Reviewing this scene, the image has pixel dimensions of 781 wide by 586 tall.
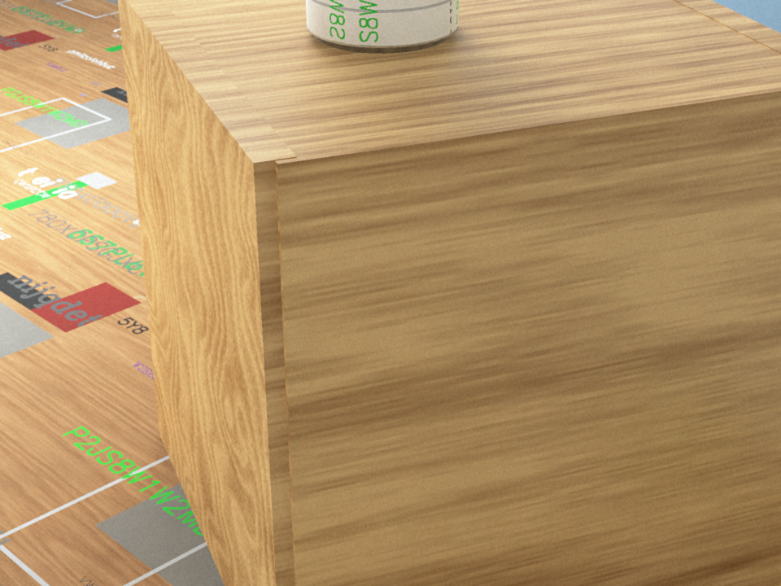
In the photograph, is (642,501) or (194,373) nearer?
(642,501)

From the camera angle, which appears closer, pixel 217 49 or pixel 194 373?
pixel 217 49

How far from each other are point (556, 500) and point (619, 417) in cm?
5.0

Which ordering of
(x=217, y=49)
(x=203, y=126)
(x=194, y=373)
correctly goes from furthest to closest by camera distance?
(x=194, y=373), (x=217, y=49), (x=203, y=126)

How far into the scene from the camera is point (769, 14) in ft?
4.178

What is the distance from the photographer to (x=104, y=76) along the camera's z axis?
1532 millimetres

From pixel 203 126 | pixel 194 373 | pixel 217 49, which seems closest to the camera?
pixel 203 126

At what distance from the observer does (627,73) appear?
0.648 meters

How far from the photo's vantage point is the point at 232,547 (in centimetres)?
73.6

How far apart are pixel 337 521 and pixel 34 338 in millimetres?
450

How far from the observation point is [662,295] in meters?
0.652

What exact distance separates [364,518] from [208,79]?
20.9 centimetres

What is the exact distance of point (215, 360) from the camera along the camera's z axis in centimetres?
69.3

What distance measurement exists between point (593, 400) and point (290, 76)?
203 millimetres

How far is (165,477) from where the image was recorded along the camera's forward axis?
868mm

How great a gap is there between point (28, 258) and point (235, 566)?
1.582ft

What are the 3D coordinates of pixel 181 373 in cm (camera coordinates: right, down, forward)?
(-11.6, 4.5, 79.5)

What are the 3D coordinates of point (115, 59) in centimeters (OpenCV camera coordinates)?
(-30.3, -25.8, 158.5)

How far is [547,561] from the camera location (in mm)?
698

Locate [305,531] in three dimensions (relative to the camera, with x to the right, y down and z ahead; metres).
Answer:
(-0.038, 0.105, 0.637)

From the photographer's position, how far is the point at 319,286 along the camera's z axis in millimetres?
585

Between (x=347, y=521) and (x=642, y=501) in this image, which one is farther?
(x=642, y=501)

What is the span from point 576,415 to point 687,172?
0.405 feet
